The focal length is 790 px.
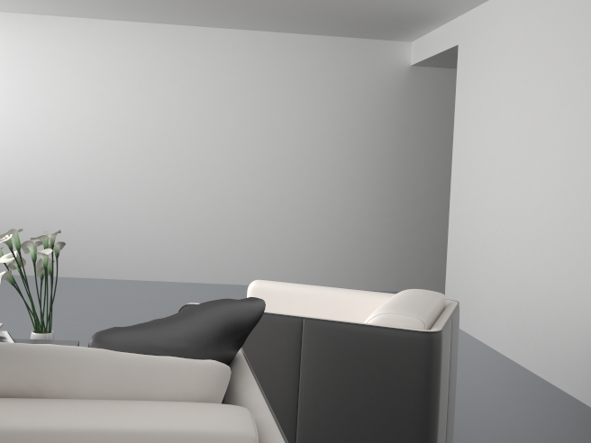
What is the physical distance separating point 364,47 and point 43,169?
3356 mm

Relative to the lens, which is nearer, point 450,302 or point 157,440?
point 157,440

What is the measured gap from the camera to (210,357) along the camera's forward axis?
1907 millimetres

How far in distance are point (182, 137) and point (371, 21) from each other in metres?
2.14

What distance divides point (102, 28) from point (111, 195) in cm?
162

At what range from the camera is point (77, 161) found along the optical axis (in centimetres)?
752

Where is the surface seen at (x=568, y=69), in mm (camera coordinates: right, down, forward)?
(1584, -885, 4630)

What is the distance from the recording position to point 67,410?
1.40 metres

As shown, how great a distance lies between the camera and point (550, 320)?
4788mm

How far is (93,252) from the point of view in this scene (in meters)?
7.60

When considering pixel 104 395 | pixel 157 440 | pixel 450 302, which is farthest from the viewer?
pixel 450 302

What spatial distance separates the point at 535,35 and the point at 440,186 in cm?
307

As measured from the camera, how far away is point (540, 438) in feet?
12.2

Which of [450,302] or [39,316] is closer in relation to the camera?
[450,302]

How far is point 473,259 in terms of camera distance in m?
6.04

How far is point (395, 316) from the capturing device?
2.66 meters

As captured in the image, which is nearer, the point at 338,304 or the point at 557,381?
the point at 338,304

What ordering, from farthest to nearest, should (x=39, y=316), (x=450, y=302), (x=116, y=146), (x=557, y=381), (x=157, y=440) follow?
(x=116, y=146)
(x=39, y=316)
(x=557, y=381)
(x=450, y=302)
(x=157, y=440)

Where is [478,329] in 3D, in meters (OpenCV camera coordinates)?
(1.32, 0.78, 5.89)

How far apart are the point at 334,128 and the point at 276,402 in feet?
17.6

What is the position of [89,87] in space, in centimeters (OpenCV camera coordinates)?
(-198, -129, 748)

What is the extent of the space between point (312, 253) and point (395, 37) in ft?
7.45

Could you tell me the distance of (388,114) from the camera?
25.9ft
